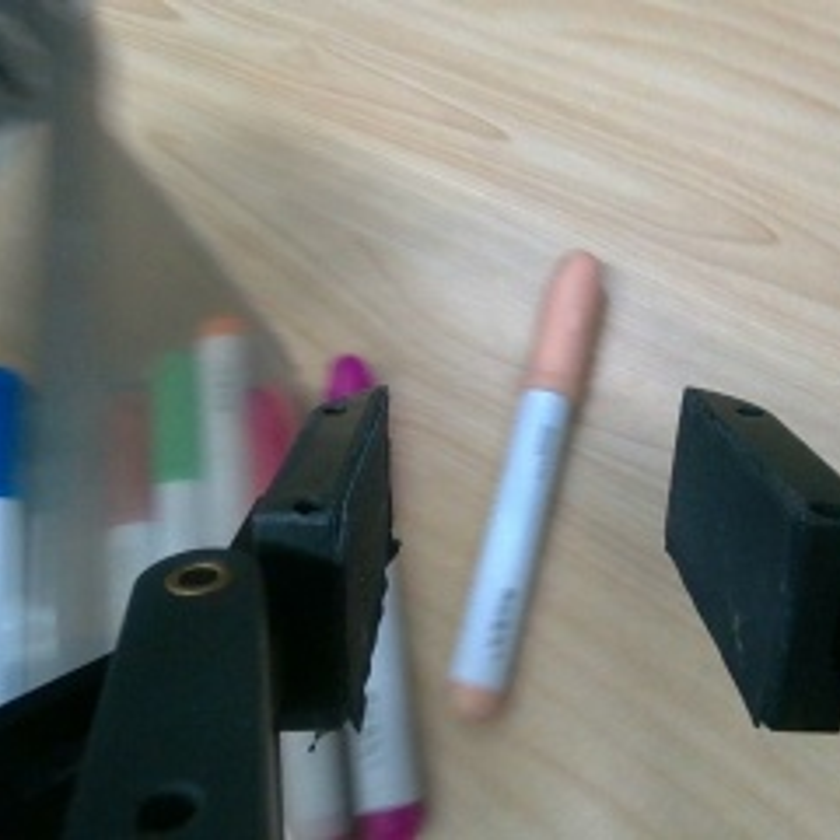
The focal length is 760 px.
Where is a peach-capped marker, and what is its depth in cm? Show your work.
Location: (558, 365)
Edges: (470, 714), (587, 253)
Size in the image = sqrt((587 - 470)^2 + (714 - 253)^2) = 476 px
True size: about 13.7 cm
Depth = focal length * true size / size in the image = 760 * 13.7 / 476 = 21.9 cm
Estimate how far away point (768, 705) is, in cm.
7.7
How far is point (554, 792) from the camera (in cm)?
19.2
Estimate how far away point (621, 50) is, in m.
0.27
